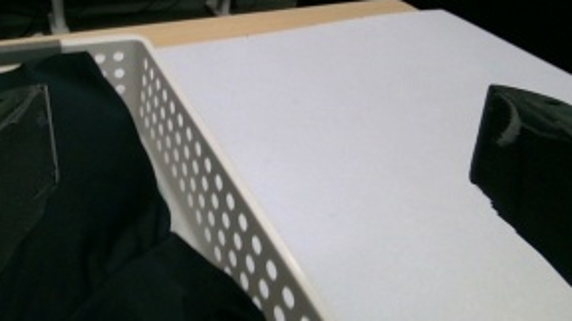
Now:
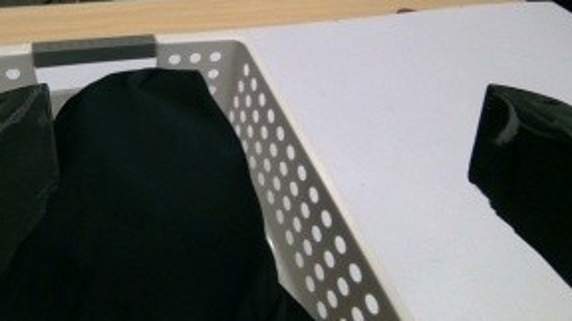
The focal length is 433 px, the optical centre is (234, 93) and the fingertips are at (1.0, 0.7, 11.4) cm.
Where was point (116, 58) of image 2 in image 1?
[24, 61]
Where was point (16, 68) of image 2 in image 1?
out of view
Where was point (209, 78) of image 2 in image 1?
[116, 77]
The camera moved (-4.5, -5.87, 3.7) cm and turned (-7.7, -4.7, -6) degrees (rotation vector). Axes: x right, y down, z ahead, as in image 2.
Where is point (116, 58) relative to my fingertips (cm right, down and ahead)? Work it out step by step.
Match in image 1: (24, 61)
Lens distortion: small
Corrected for the turn = (24, 61) rotated by (7.7, 4.7, 6) degrees = (70, -16)
Shift in y = -16 − 58 = -74 px
Pixels from centre = -16 − 93 = -109 px
Depth = (focal length × move down − pixels from centre × move ahead) / shift = (433 × (-5.87) − (-109) × 3.7) / (-74) = (-2541.71 − (-403.3)) / (-74) = -2138.41 / (-74) = 28.9 cm
Right of the camera = (x − centre x) × depth / focal length = (116 − 234) × 28.9 / 433 = -7.9 cm
Down from the camera = (y − centre y) × depth / focal length = (58 − 93) × 28.9 / 433 = -2.3 cm
From the fingertips = (right, down, depth) − fingertips = (-7.9, -2.3, 28.9) − (1.0, 0.7, 11.4) = (-8.9, -3.0, 17.5) cm
Would the fingertips close on that exact spot? no
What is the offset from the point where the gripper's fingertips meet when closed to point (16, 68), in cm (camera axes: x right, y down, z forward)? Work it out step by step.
Match in image 1: out of view, so can't triangulate
Estimated depth ≈ 27.1 cm
Right of the camera = (x − centre x) × depth / focal length = (16 − 234) × 27.1 / 433 = -13.6 cm
Down from the camera = (y − centre y) × depth / focal length = (68 − 93) × 27.1 / 433 = -1.6 cm
From the fingertips = (right, down, depth) − fingertips = (-13.6, -1.6, 27.1) − (1.0, 0.7, 11.4) = (-14.6, -2.3, 15.7) cm
Would the fingertips close on that exact spot? no
